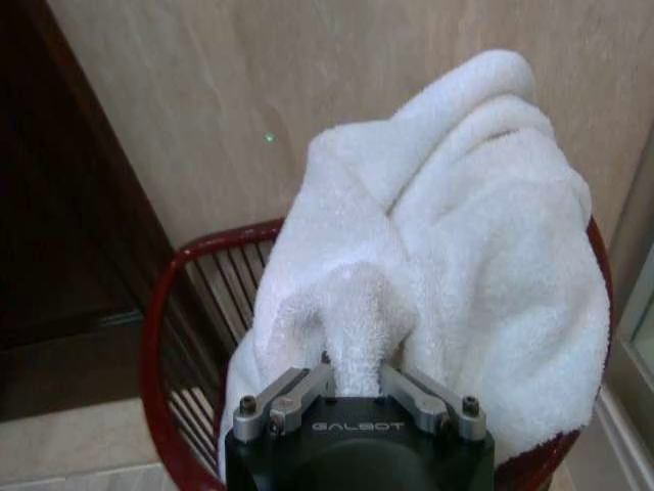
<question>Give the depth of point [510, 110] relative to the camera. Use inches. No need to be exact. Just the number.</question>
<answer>9</answer>
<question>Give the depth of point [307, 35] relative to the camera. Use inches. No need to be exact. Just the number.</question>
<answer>11</answer>
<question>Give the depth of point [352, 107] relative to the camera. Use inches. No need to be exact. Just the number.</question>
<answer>12</answer>
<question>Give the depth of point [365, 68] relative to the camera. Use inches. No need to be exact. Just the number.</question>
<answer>11</answer>
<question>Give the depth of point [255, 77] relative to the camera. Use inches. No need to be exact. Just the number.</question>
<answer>11</answer>
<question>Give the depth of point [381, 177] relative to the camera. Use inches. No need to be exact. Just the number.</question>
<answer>9</answer>
